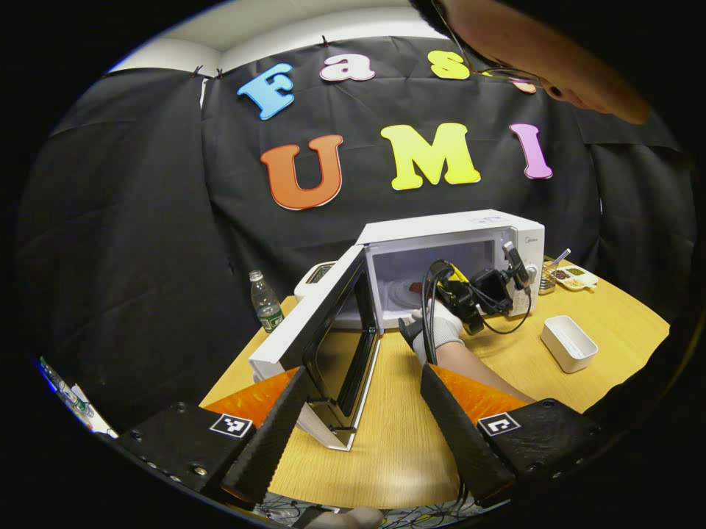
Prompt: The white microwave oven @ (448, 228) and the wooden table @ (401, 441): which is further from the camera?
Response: the white microwave oven

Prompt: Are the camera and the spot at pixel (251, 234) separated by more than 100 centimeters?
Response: nope

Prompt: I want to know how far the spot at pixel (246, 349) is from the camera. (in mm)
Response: 527 millimeters

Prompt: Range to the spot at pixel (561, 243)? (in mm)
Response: 716 millimeters

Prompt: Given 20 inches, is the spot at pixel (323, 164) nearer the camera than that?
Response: nope

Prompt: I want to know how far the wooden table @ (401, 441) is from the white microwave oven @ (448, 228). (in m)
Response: 0.444 meters

